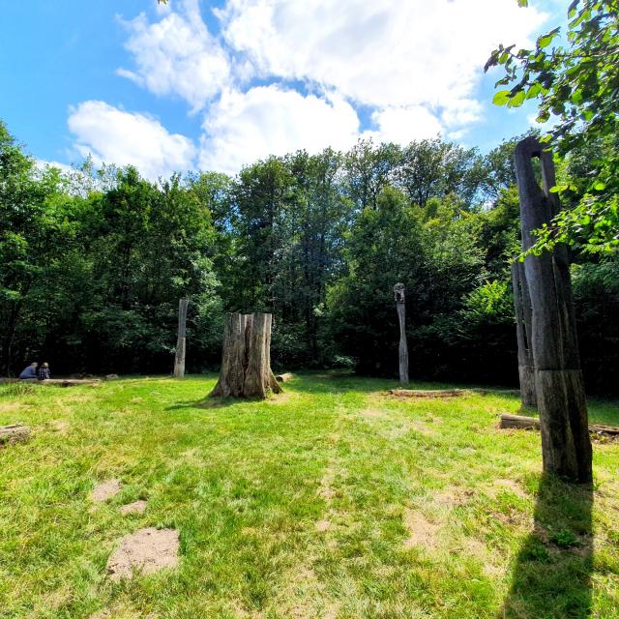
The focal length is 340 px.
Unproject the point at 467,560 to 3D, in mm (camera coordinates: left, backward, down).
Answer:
(-1152, -2502, 1828)

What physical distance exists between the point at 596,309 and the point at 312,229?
15115mm

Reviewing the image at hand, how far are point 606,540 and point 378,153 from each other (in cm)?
2705

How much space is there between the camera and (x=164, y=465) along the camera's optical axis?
424 cm

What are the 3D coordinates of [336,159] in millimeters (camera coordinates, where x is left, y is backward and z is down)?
(-1942, -25078, -10982)

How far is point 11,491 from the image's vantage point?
347cm

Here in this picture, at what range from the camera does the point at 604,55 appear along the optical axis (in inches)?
95.3

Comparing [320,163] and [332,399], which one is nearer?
[332,399]

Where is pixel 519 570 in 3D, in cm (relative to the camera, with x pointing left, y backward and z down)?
(-146, -238, 181)

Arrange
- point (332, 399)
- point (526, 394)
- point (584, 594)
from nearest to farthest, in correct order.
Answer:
point (584, 594), point (526, 394), point (332, 399)

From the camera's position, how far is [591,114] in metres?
2.61

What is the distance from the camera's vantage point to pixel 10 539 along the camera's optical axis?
9.03 feet

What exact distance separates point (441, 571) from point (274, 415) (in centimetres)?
482

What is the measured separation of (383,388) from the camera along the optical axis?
11.4 m

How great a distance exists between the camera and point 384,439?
5.33 meters

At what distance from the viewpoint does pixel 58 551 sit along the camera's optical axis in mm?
2609

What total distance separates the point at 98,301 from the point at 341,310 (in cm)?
1186

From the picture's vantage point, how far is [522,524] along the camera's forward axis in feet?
9.63

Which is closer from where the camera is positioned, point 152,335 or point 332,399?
point 332,399

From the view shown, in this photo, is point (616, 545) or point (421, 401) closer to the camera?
point (616, 545)

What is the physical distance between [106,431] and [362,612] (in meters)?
5.07

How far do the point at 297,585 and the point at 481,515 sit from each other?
181cm

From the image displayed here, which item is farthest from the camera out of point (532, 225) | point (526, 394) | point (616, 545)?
point (526, 394)
